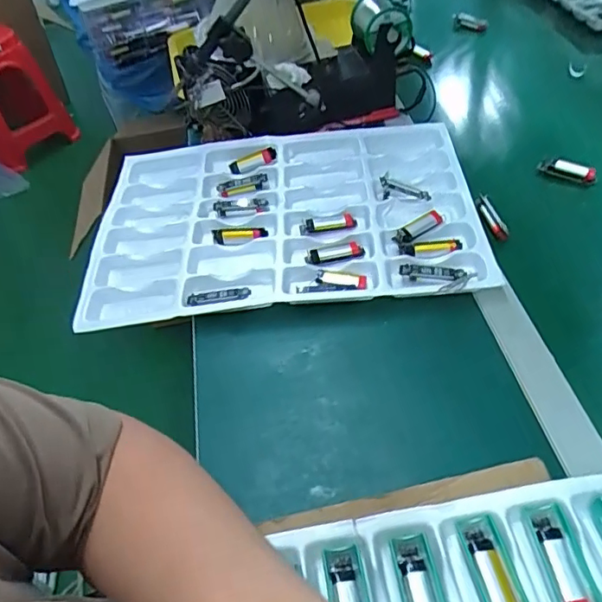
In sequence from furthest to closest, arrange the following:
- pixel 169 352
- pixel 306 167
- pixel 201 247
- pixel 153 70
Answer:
pixel 153 70
pixel 306 167
pixel 201 247
pixel 169 352

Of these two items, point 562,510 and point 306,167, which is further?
point 306,167

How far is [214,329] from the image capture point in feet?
1.912

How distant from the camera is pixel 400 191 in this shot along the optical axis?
70.4cm

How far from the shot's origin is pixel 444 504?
0.412m

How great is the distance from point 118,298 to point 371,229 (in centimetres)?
30.8

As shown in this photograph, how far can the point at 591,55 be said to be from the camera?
0.990 metres

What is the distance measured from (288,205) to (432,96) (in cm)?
32.7

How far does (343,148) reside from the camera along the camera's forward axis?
78.1 cm

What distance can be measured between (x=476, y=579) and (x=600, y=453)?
18.8 cm

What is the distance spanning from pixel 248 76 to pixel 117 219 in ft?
0.917

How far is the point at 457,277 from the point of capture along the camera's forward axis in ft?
1.919

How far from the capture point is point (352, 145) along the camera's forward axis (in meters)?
0.779

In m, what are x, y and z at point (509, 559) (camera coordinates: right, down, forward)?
(0.146, 0.181, 0.386)

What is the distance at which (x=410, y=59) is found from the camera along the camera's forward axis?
88.7 cm

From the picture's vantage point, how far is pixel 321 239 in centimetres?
65.8

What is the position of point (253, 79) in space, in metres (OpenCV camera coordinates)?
(-0.068, -0.320, 0.796)

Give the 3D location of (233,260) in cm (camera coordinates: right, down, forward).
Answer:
(-7.9, -4.8, 65.2)

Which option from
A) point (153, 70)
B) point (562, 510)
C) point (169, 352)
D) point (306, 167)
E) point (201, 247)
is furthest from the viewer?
point (153, 70)

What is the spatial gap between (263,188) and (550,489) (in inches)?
19.77

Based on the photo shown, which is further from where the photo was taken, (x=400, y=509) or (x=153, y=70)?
(x=153, y=70)

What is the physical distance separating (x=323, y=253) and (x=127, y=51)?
80.9 cm
